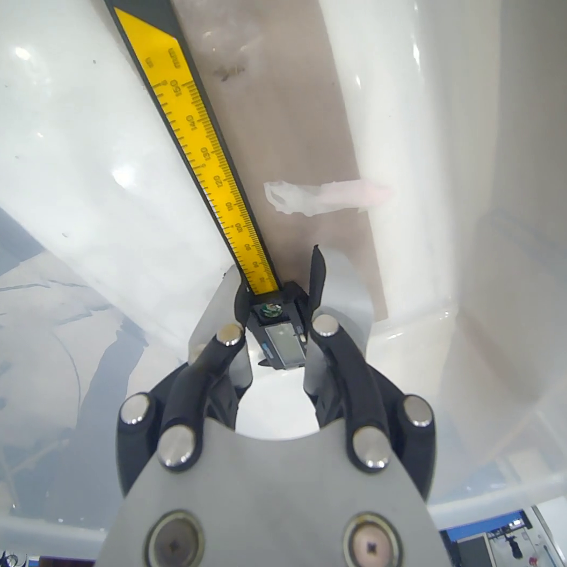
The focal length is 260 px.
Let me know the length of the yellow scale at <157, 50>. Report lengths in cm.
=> around 9.9cm
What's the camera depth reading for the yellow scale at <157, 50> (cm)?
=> around 6.3cm
